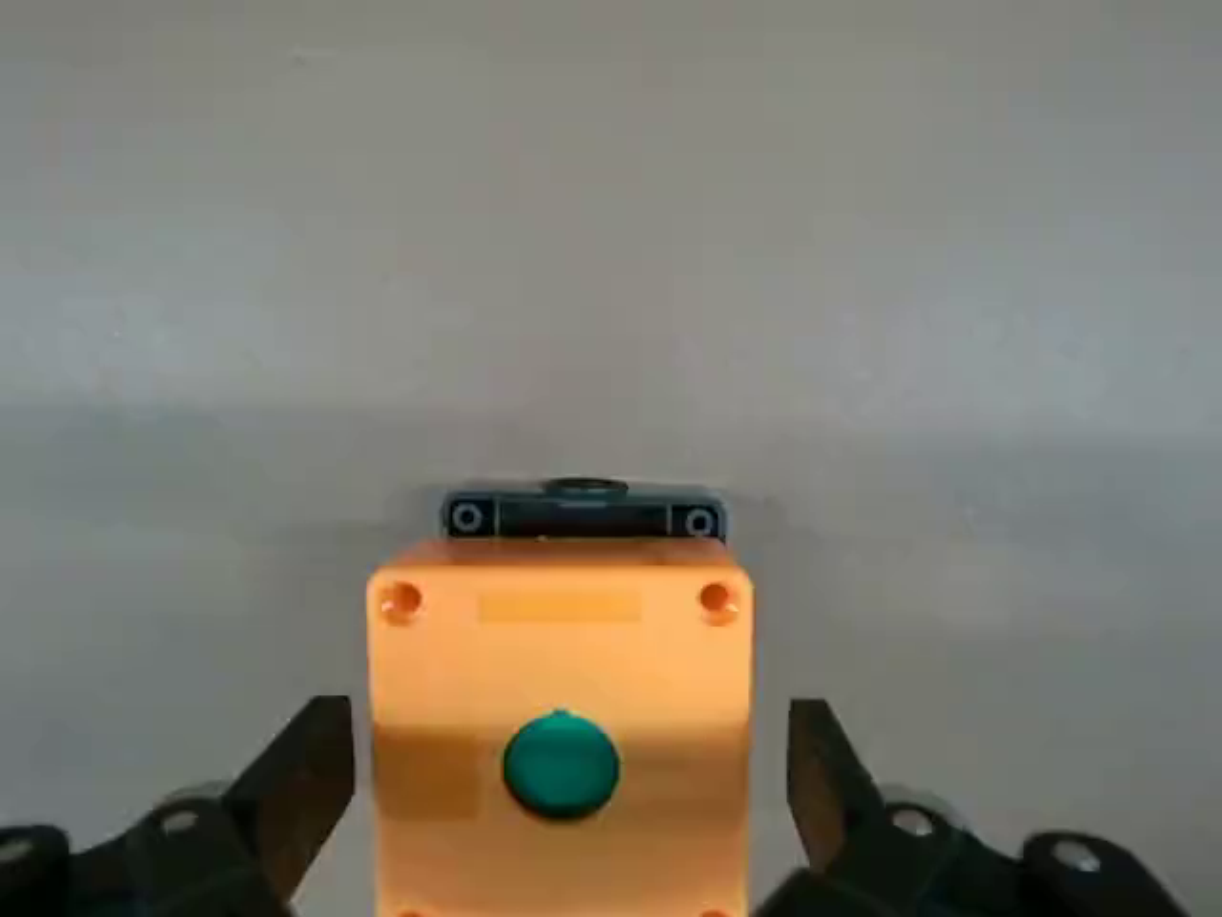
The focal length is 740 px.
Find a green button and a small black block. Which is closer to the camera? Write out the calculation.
Green button: pixel (562, 763), depth ≈ 13.2 cm
Small black block: pixel (583, 518), depth ≈ 18.0 cm
Compare the depths: 13.2 < 18.0
Answer: green button
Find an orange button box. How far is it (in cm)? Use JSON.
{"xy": [558, 633], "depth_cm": 13.1}
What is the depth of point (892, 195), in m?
0.20
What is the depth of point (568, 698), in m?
0.13
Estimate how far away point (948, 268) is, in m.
0.21
